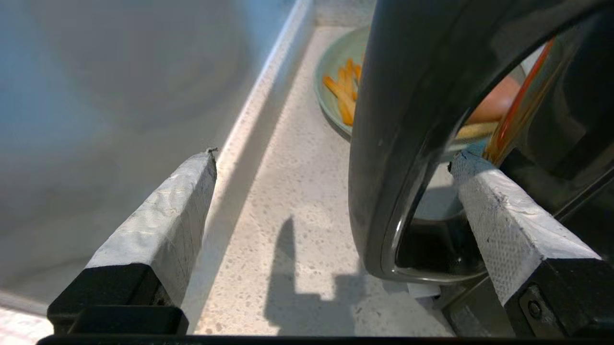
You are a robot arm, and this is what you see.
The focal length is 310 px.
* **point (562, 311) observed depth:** 7.1 centimetres
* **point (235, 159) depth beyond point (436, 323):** 5.3 centimetres
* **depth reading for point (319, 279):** 22.4 centimetres
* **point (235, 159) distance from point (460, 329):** 19.8 centimetres
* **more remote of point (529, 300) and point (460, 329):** point (460, 329)
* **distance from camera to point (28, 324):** 17.6 centimetres
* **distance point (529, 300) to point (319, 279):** 15.7 centimetres
